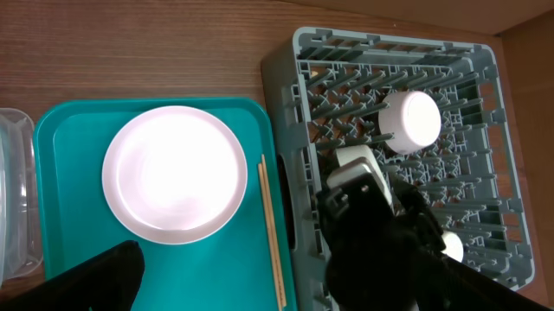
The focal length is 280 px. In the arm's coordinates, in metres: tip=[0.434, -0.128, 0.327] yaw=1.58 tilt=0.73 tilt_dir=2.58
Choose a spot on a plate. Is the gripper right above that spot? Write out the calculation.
Plate: pixel (174, 168)
Where the gripper would land: (174, 209)
Gap right in the image ≈ -0.002 m
Gap up in the image ≈ 0.057 m
Image right, in the arm's axes = (cos(yaw), sin(yaw)) = (cos(1.58), sin(1.58)) = (-0.009, 1.000)
Image up, in the arm's axes = (-sin(yaw), cos(yaw)) = (-1.000, -0.009)
Move = gap right × image right + gap up × image up = -0.002 × (-0.009, 1.000) + 0.057 × (-1.000, -0.009) = (-0.057, -0.003) m
New position = tip + move = (0.434, -0.128) + (-0.057, -0.003) = (0.377, -0.131) m
Length of the move = √((-0.057)² + (-0.003)²) = 0.057 m
Lined up (within 0.02 m)? 0.057 ≥ 0.02, so no
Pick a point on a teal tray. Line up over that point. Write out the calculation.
Teal tray: pixel (210, 275)
Where the gripper would land: (174, 209)
Gap right in the image ≈ 0.055 m
Gap up in the image ≈ -0.093 m
Image right, in the arm's axes = (cos(yaw), sin(yaw)) = (cos(1.58), sin(1.58)) = (-0.009, 1.000)
Image up, in the arm's axes = (-sin(yaw), cos(yaw)) = (-1.000, -0.009)
Move = gap right × image right + gap up × image up = 0.055 × (-0.009, 1.000) + (-0.093) × (-1.000, -0.009) = (0.093, 0.056) m
New position = tip + move = (0.434, -0.128) + (0.093, 0.056) = (0.527, -0.072) m
Length of the move = √(0.093² + 0.056²) = 0.109 m
Lined up to begin with (within 0.02 m)? 0.109 ≥ 0.02, so no
